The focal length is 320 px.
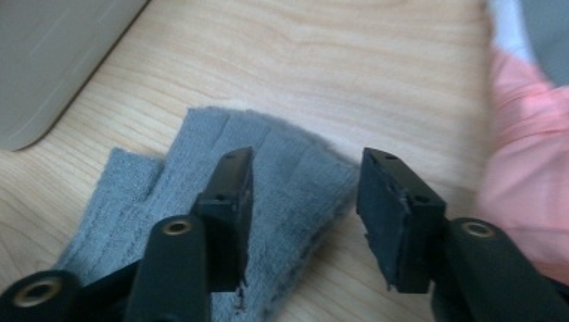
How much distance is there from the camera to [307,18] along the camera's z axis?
19.5 centimetres

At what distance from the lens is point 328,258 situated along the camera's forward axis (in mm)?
135

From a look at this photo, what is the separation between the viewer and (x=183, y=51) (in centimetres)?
21.1

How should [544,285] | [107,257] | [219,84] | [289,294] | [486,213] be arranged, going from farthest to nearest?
[219,84] > [107,257] > [289,294] > [486,213] > [544,285]

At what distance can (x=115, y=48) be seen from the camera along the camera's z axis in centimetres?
23.0

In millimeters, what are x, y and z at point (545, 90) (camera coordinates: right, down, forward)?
(86, -23, 109)

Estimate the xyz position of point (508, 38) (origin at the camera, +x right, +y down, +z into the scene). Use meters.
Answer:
(0.086, -0.047, 0.126)

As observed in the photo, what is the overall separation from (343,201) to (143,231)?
9.7 cm

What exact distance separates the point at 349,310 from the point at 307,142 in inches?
2.74

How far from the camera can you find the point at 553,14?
12.0cm

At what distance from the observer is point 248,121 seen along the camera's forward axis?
166 mm

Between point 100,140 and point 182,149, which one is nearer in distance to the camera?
point 182,149

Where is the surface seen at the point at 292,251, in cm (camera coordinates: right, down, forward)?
(0.3, 3.1, 11.1)

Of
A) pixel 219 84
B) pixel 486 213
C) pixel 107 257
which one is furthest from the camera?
pixel 219 84

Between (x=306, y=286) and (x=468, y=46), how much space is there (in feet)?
0.449

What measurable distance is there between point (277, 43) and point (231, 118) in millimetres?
58

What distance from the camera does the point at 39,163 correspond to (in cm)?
20.1

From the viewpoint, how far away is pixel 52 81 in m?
0.199

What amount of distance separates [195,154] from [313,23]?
0.104m

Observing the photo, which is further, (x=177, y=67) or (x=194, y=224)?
(x=177, y=67)

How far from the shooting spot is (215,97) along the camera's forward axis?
0.187m

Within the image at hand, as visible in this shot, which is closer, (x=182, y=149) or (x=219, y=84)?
(x=182, y=149)

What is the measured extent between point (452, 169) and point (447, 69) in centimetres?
5.2
